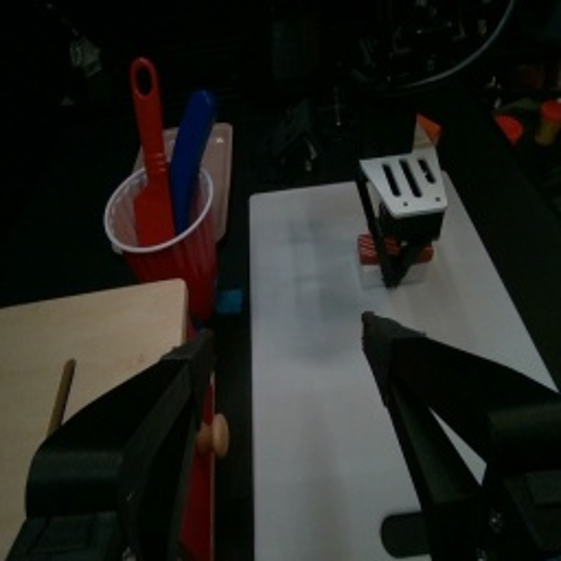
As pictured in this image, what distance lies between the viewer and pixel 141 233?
0.293 metres

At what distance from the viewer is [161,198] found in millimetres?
288

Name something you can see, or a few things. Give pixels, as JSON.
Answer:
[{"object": "white mat", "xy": [331, 329]}]
